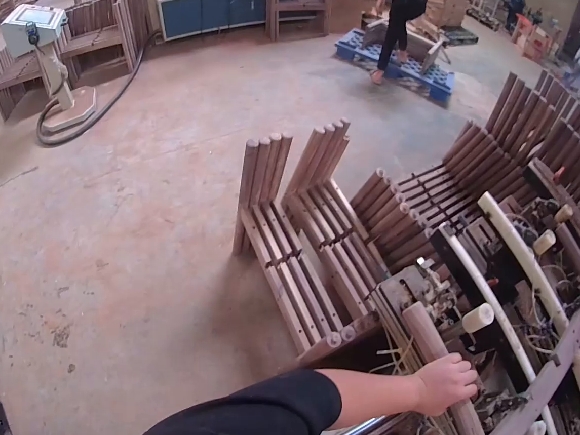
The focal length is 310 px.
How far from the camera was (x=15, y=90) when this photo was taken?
73.28 inches

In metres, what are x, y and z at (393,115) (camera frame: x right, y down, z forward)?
(0.783, -0.744, 2.144)

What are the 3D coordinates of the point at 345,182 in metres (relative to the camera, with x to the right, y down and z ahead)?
(0.349, -0.218, 1.936)

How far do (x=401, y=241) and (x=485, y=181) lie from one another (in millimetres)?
573

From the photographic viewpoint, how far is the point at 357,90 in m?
2.388

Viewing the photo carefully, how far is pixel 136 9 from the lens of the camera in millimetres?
2233

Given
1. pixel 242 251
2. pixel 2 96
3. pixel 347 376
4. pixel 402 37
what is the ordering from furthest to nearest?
pixel 402 37, pixel 2 96, pixel 242 251, pixel 347 376

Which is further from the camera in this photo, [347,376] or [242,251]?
[242,251]

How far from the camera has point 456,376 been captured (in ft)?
1.288

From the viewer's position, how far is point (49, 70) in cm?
159.0

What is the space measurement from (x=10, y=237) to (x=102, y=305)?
0.797m

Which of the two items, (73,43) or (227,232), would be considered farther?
(73,43)

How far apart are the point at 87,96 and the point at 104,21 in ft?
3.057

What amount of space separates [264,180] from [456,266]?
0.724 metres

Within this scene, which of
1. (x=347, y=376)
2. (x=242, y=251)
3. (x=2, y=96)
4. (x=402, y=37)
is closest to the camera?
(x=347, y=376)

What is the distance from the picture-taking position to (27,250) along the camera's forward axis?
4.182 feet

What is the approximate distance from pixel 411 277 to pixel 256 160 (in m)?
0.598

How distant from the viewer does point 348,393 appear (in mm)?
334

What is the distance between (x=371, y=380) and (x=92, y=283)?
4.688ft

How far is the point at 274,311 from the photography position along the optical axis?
1392 mm

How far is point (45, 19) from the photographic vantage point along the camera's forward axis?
3.895 feet

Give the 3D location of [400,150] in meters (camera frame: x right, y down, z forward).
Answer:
(0.758, -0.442, 1.995)
